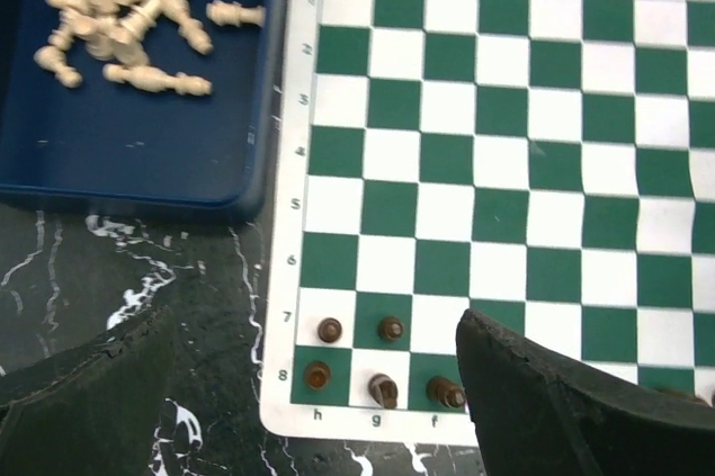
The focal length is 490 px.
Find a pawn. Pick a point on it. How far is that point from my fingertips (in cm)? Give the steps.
Where the fingertips would meet: at (314, 318), depth ≈ 14.9 cm
Pawn: at (51, 57), depth ≈ 31.9 cm
Ahead = object depth − fingertip depth = 31.9 − 14.9 = 17.0 cm
Right of the fingertips ≈ -17.7 cm
Down from the fingertips ≈ -15.2 cm
Straight-line distance = √(ahead² + right² + down²) = √(17.0² + (-17.7)² + (-15.2)²) = 28.9 cm
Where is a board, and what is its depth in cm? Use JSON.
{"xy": [525, 177], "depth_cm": 32.5}
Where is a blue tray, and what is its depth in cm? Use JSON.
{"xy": [104, 147], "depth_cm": 32.5}
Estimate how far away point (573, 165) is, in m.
0.326
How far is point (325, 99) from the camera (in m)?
0.331
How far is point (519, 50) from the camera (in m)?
0.336
